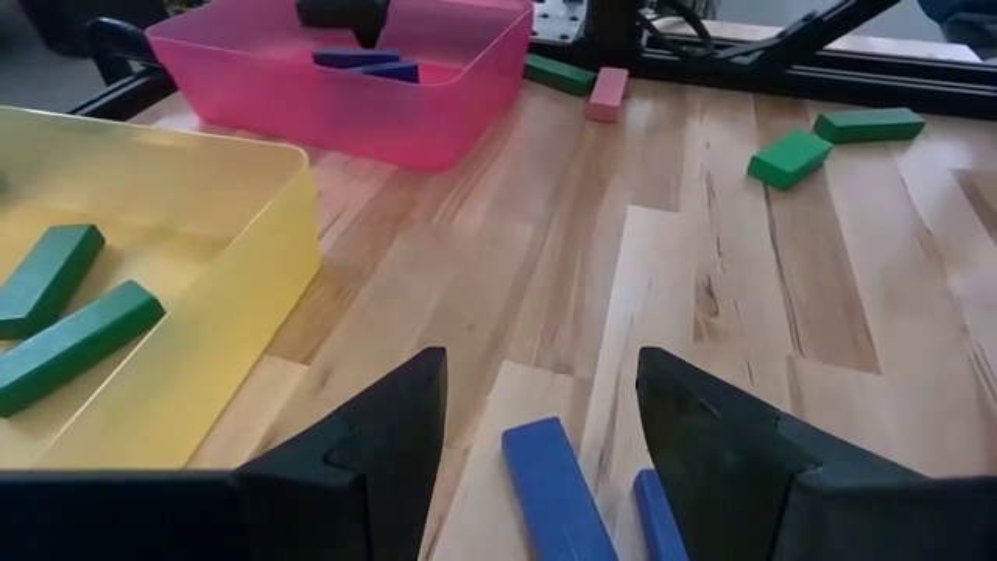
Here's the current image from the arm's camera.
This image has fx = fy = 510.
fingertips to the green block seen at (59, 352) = 24.1 cm.
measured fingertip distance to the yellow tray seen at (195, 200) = 27.3 cm.
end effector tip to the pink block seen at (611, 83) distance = 38.2 cm.
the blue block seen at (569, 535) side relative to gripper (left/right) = Right.
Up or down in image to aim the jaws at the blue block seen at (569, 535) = Down.
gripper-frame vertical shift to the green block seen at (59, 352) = Down by 5.1 cm.
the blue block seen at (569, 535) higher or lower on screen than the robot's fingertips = Lower.
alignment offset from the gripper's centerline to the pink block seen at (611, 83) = Right by 8.2 cm; up by 7.1 cm.
